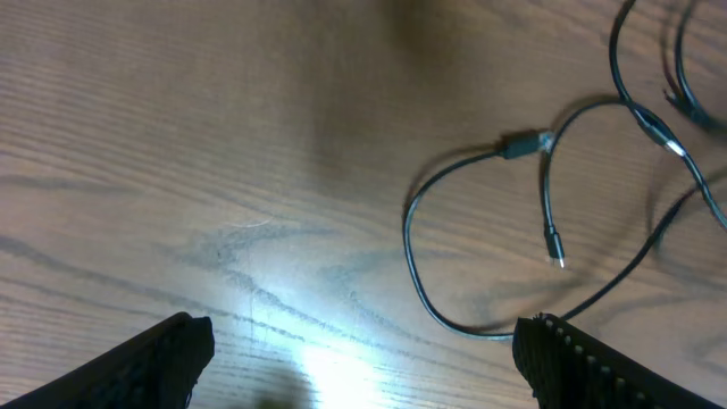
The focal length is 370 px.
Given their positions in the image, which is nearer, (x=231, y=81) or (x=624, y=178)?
(x=231, y=81)

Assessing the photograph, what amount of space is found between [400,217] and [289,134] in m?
0.103

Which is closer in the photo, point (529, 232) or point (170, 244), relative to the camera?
point (170, 244)

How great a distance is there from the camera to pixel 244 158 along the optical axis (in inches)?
10.56

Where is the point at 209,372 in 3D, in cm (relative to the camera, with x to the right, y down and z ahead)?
(-11.6, 12.4, 27.1)

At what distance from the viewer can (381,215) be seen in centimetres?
27.8

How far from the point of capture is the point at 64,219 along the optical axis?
259mm

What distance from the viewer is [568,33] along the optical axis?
11.36 inches

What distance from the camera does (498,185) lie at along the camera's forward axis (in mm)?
286

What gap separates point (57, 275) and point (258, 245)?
14.2 centimetres

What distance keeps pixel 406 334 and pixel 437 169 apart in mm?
128

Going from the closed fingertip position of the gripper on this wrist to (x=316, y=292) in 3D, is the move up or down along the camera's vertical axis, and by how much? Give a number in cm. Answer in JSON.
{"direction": "down", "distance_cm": 3.2}

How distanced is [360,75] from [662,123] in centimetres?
24.8

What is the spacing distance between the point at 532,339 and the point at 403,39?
0.794 feet

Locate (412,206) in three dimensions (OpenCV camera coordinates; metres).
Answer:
(0.035, 0.001, 0.279)

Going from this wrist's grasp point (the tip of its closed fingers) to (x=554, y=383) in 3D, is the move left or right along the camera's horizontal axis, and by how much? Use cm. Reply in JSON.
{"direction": "right", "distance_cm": 4.4}

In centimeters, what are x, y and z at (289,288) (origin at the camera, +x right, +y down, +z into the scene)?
(-5.8, 6.1, 27.4)

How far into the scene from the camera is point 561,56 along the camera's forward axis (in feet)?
0.946

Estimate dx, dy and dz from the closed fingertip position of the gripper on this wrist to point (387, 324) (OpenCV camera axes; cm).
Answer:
(1.7, 5.7, 18.6)

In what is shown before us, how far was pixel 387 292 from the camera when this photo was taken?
0.921 feet

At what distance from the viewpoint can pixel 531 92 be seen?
28.7 centimetres

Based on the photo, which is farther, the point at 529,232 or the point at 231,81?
the point at 529,232

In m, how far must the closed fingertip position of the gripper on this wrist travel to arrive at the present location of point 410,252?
0.188

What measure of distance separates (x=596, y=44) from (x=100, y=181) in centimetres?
39.0

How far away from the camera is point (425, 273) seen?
28.3 cm
